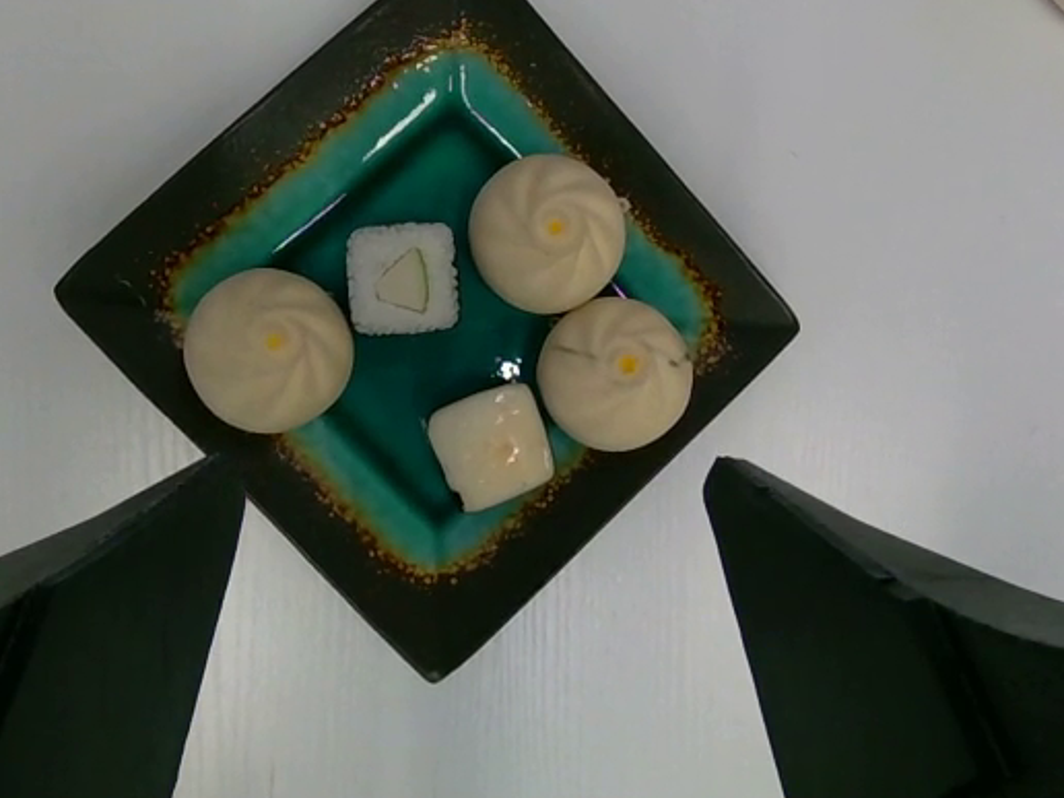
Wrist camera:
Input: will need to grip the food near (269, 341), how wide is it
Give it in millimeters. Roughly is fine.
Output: Just about 57 millimetres.
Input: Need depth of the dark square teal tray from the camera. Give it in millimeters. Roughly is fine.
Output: Maybe 313 millimetres.
